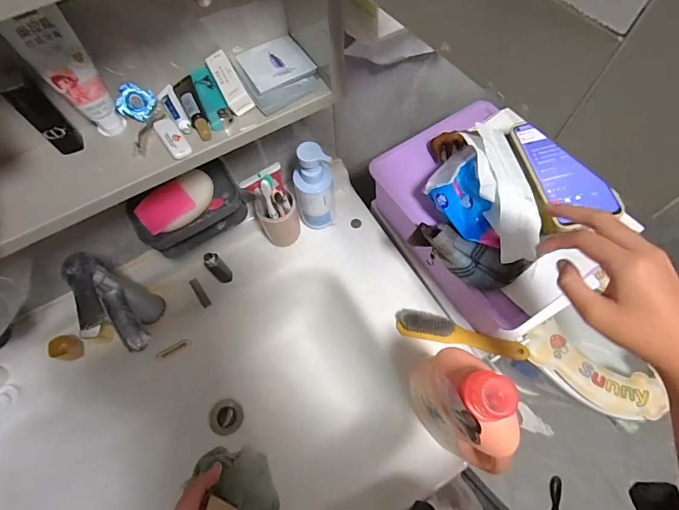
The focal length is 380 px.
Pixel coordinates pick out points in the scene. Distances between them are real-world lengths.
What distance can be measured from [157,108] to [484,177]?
14.40 inches

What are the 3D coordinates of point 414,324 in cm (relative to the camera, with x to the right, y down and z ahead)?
(11.1, 10.3, 56.5)

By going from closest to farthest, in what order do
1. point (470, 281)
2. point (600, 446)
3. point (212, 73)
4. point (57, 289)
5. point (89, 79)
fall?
point (89, 79) → point (212, 73) → point (470, 281) → point (57, 289) → point (600, 446)

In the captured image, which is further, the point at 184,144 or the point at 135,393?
the point at 135,393

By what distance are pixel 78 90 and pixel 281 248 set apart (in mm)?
371

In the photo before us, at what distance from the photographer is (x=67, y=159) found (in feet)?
1.190

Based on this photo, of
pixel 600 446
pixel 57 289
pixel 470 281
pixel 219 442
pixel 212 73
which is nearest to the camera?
pixel 212 73

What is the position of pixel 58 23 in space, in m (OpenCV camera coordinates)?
(-0.212, -0.175, 0.288)

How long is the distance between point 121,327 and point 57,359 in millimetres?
206

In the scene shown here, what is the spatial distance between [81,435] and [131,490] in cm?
11.4

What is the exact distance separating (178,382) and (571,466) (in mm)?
1219

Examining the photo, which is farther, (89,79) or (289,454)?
(289,454)

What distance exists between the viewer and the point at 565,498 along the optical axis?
1188mm

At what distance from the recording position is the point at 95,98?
1.092 ft

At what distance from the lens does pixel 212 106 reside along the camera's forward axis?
0.370 m

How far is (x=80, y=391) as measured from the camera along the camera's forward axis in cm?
58.7

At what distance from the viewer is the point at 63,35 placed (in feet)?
0.965

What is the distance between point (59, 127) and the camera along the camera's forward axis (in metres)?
0.343

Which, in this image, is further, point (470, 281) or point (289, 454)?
point (289, 454)

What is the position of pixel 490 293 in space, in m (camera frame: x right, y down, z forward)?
(0.195, 0.050, 0.492)

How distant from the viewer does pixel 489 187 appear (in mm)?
453

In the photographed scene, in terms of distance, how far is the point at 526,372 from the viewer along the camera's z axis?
1.212m

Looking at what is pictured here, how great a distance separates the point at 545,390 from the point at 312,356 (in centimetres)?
89.6
